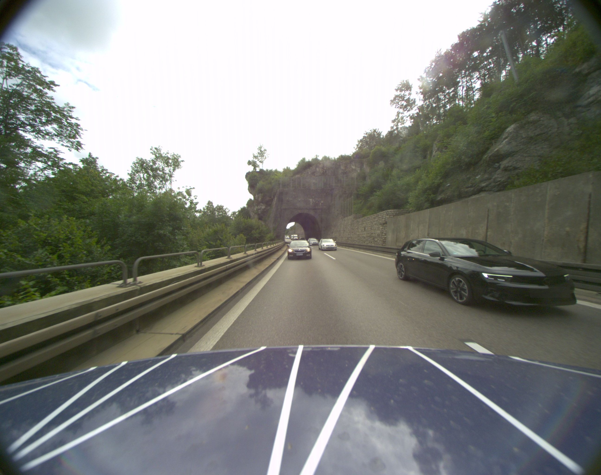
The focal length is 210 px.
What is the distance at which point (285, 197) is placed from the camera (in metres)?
54.1

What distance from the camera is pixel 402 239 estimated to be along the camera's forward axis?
51.2 ft

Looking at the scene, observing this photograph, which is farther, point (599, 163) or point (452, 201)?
point (452, 201)

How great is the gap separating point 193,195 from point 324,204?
30854mm

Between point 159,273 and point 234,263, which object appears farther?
point 159,273

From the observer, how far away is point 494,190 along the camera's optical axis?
37.8 ft

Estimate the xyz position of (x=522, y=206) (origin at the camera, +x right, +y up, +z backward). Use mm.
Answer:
(7528, 1150, -7184)

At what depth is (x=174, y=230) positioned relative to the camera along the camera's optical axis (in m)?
14.9

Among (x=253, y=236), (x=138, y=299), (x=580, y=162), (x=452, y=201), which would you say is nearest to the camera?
(x=138, y=299)

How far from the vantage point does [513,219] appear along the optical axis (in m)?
7.46

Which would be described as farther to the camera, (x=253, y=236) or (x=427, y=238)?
(x=253, y=236)

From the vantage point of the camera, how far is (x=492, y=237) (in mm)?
8252

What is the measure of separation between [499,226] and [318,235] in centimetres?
4978

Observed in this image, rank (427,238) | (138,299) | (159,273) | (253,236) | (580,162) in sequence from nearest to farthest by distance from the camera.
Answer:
(138,299) < (580,162) < (427,238) < (159,273) < (253,236)

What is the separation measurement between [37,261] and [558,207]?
1847 centimetres

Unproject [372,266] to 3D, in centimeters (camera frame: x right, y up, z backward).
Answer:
(384, -146, -1153)

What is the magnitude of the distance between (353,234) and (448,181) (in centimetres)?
1589

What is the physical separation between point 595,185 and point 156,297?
10.5m

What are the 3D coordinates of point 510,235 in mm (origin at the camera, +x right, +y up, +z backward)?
(7446, 146, -7513)

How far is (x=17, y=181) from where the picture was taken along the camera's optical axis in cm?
1453

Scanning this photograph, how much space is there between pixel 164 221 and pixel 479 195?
64.4ft

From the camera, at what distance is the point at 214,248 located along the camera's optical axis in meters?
21.3

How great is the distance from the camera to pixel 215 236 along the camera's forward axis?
73.8 ft
